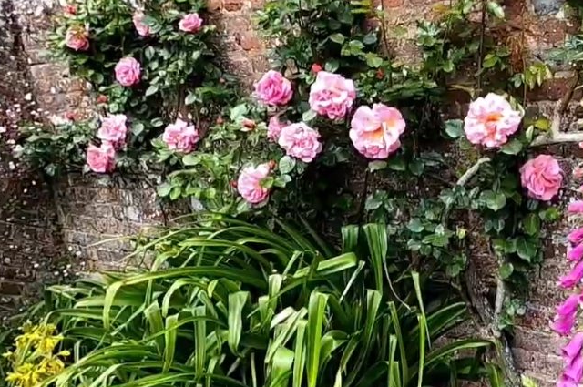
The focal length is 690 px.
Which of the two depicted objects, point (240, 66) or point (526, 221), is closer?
point (526, 221)

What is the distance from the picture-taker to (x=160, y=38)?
342 cm

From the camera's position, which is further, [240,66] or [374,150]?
[240,66]

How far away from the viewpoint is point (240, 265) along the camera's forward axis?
9.44ft

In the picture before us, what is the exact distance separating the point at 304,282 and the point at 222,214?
62cm

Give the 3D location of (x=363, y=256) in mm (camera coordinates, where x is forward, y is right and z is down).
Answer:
(2755, 289, 252)

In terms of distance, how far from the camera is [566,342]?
2.44m

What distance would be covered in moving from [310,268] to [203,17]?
1.46 meters

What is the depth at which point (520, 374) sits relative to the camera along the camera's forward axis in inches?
99.7

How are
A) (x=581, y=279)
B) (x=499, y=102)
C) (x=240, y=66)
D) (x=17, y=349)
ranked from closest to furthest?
(x=581, y=279) → (x=499, y=102) → (x=17, y=349) → (x=240, y=66)

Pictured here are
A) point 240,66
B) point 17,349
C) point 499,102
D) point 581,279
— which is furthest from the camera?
point 240,66

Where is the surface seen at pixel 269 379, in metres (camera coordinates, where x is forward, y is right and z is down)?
(2.29, -0.07, 0.61)

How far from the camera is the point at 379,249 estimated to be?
2.66 metres

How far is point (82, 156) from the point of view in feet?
13.4

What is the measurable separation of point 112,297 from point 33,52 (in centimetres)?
231

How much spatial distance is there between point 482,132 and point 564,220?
45 cm

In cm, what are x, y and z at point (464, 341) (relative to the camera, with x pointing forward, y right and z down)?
(257, 65, 56)

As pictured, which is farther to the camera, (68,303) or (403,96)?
(68,303)

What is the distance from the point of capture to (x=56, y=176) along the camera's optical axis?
4306 mm

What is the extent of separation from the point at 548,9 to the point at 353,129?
31.4 inches

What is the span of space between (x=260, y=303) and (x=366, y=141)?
0.70 meters

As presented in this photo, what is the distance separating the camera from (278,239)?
292 cm

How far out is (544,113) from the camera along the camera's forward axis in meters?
2.36
